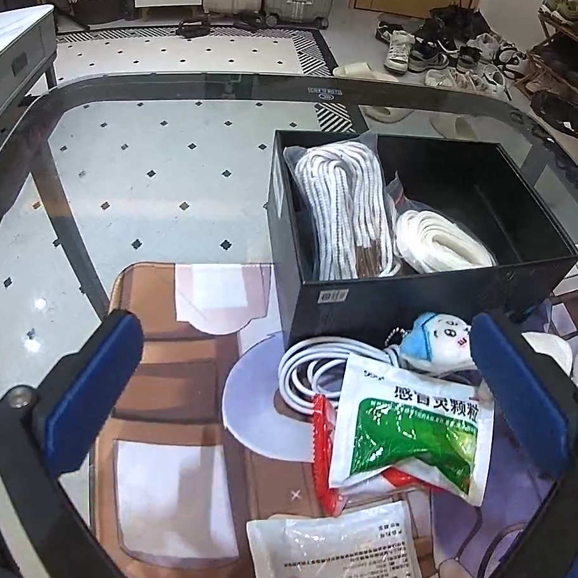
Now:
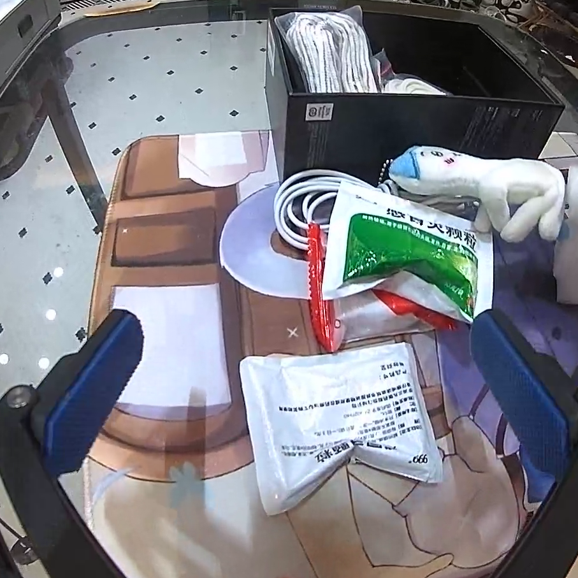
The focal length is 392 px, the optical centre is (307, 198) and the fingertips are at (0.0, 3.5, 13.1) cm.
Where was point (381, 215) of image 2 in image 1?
[389, 398]
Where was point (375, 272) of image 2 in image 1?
[382, 463]
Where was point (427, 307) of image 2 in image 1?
[427, 481]
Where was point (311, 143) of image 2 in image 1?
[321, 317]
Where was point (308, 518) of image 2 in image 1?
out of view
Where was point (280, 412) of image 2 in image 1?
[285, 567]
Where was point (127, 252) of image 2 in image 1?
[127, 404]
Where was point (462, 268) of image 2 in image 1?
[463, 445]
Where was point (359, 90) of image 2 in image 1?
[371, 237]
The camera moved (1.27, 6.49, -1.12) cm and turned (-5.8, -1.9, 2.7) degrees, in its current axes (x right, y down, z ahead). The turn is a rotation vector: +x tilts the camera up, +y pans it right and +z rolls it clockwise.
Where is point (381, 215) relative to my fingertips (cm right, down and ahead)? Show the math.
Match in image 1: (389, 398)
Lens distortion: too large to triangulate
Estimated depth ≈ 17.7 cm
Right of the camera = (x − centre x) × depth ÷ focal length = (381 − 307) × 17.7 ÷ 392 = 3.3 cm
Down from the camera = (y − centre y) × depth ÷ focal length = (215 − 198) × 17.7 ÷ 392 = 0.8 cm
From the fingertips = (right, down, depth) − fingertips = (3.3, 0.8, 17.7) − (0.0, 3.5, 13.1) = (3.3, -2.7, 4.6) cm
Between the fingers? no
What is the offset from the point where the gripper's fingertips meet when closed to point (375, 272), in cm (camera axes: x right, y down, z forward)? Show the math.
Match in image 1: (382, 463)
Lens distortion: too large to triangulate
Estimated depth ≈ 15.5 cm
Right of the camera = (x − centre x) × depth ÷ focal length = (375 − 307) × 15.5 ÷ 392 = 2.7 cm
Down from the camera = (y − centre y) × depth ÷ focal length = (272 − 198) × 15.5 ÷ 392 = 2.9 cm
From the fingertips = (right, down, depth) − fingertips = (2.7, 2.9, 15.5) − (0.0, 3.5, 13.1) = (2.7, -0.6, 2.4) cm
Between the fingers? no
